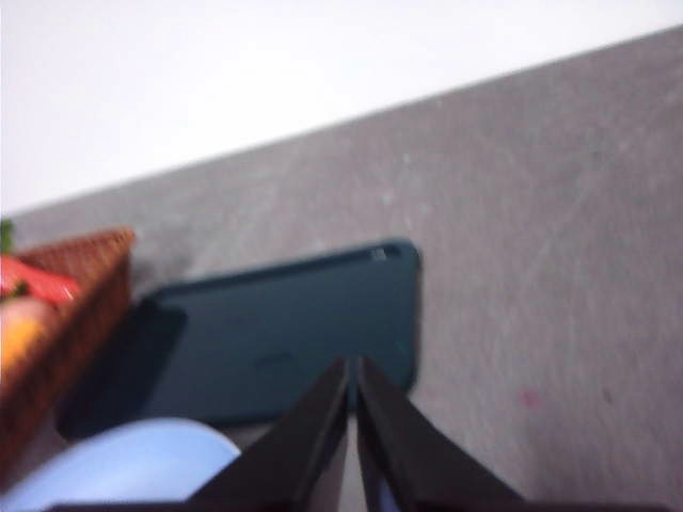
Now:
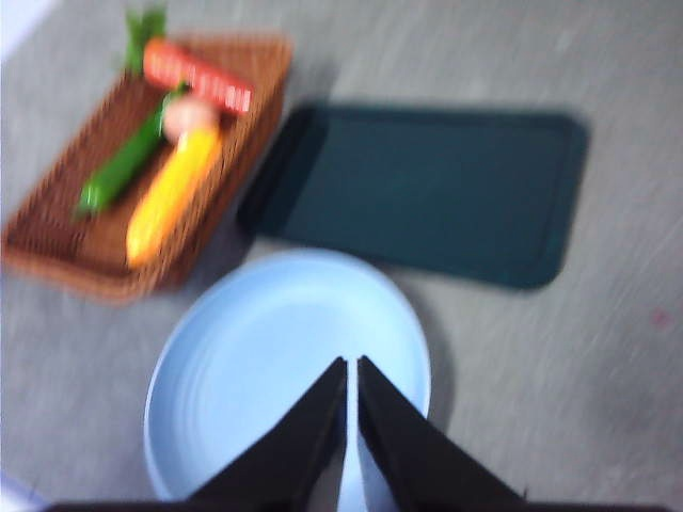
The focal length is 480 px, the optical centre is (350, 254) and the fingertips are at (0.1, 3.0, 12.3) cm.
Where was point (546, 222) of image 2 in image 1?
[396, 330]
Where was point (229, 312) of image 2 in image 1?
out of view
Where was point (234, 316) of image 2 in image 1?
out of view
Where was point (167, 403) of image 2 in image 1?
out of view
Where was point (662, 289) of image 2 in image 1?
[520, 369]
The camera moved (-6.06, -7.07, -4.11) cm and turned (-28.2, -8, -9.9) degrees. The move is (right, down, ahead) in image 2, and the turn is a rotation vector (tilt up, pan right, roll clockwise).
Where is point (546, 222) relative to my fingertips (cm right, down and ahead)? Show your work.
Same point in image 1: (396, 330)
Lens distortion: small
Corrected for the turn = (396, 330) rotated by (28.2, 8, 9.9) degrees = (476, 100)
Parallax in y = 100 − 222 = -122 px
Pixels from centre = 100 − 254 = -154 px
Depth = (focal length × move down − pixels from centre × move ahead) ÷ parallax = (480 × (-7.07) − (-154) × (-4.11)) ÷ (-122) = (-3393.6 − 632.94) ÷ (-122) = -4026.54 ÷ (-122) = 33.0 cm
Right of the camera = (x − centre x) × depth ÷ focal length = (546 − 350) × 33.0 ÷ 480 = 13.5 cm
Down from the camera = (y − centre y) × depth ÷ focal length = (222 − 254) × 33.0 ÷ 480 = -2.2 cm
Offset = (right, down, depth) − fingertips = (13.5, -2.2, 33.0) − (0.1, 3.0, 12.3) = (13.4, -5.2, 20.7) cm
Would closing now pinch that exact spot? no
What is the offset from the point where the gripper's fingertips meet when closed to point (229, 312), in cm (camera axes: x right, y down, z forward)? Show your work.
Same point in image 1: out of view, so can't triangulate
Depth ≈ 37.3 cm
Right of the camera = (x − centre x) × depth ÷ focal length = (229 − 350) × 37.3 ÷ 480 = -9.4 cm
Down from the camera = (y − centre y) × depth ÷ focal length = (312 − 254) × 37.3 ÷ 480 = 4.5 cm
Offset = (right, down, depth) − fingertips = (-9.4, 4.5, 37.3) − (0.1, 3.0, 12.3) = (-9.5, 1.5, 25.0) cm
Would closing now pinch that exact spot? no
